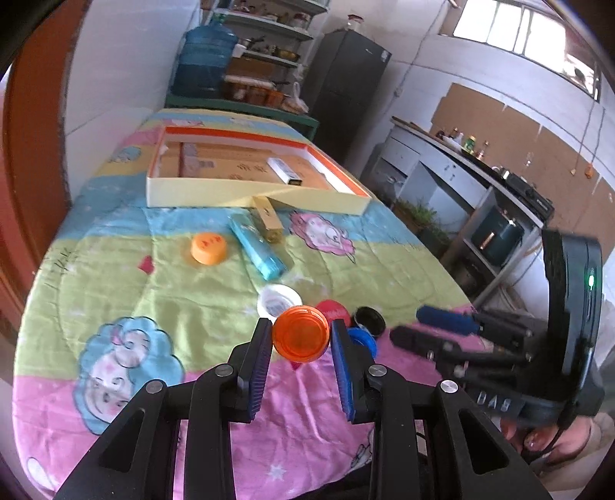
What's the z-distance of the gold box at pixel (267,219) from the camera? Tell me briefly.
Approximately 0.229 metres.
Identify whichever of the translucent orange cap at pixel (301,332) and the spot at pixel (285,64) lies farther from the camera. Tell me briefly.
I'd go with the spot at pixel (285,64).
What's the depth of the light blue box at pixel (256,245) in this frame? Tell me briefly.
It's roughly 0.203 metres from the lens.
Which of the shallow yellow tray at pixel (249,194) and the red cap at pixel (338,309) is at the front, depth-wise? Tell me briefly.
Going with the red cap.
Looking from the camera, how much further away is the spot at pixel (375,211) than the spot at pixel (396,444)? Tell me briefly.
0.353 metres farther.
Would the black cap at pixel (369,319) be more than 0.09 metres from the camera in this shot?
Yes.
